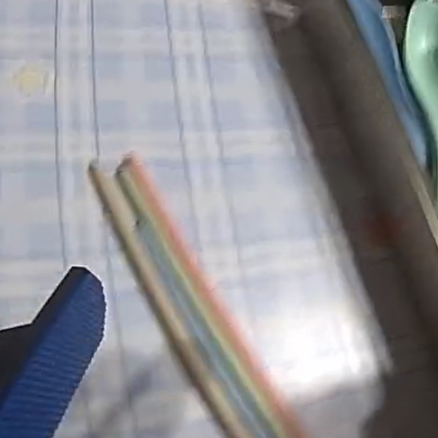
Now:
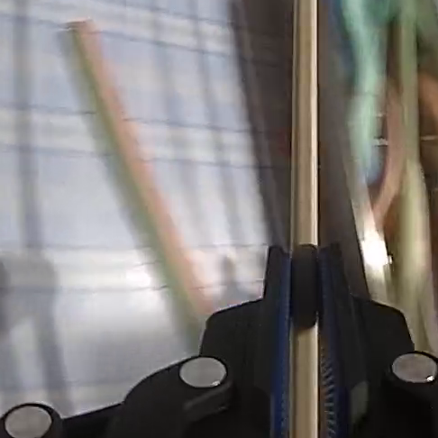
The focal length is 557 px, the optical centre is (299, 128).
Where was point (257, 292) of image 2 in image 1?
[364, 395]
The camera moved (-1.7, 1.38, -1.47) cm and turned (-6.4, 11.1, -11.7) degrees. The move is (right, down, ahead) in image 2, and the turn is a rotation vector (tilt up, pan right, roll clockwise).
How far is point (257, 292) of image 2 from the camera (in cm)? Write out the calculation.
In image 1: (364, 395)
Lens distortion: too large to triangulate
Depth ≈ 23.5 cm
